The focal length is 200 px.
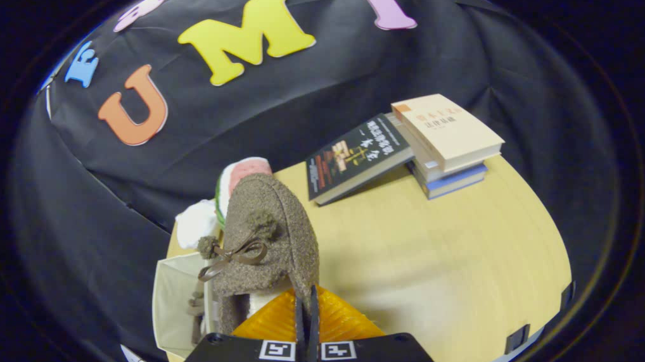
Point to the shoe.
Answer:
[268, 238]

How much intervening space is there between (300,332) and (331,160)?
47.2 cm

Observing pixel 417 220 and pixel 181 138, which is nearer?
pixel 417 220

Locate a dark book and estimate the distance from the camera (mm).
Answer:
(357, 156), 465 mm

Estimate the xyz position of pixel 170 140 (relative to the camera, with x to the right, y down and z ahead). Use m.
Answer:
(-0.563, -0.192, 0.590)

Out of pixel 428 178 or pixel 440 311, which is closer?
pixel 440 311

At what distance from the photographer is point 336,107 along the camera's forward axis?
655 millimetres

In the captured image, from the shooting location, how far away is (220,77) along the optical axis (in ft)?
1.655

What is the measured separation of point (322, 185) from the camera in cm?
48.6

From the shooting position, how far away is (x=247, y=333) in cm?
6.4

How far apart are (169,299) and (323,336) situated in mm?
469

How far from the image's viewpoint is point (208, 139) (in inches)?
25.10

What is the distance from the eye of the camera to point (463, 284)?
0.795 ft

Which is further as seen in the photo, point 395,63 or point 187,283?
point 395,63

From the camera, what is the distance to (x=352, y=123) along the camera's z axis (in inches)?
27.87

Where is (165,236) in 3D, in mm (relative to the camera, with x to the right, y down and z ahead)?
(-865, 329, 836)

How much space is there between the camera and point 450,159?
0.326 m

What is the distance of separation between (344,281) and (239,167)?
410 mm

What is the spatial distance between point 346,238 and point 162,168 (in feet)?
2.543
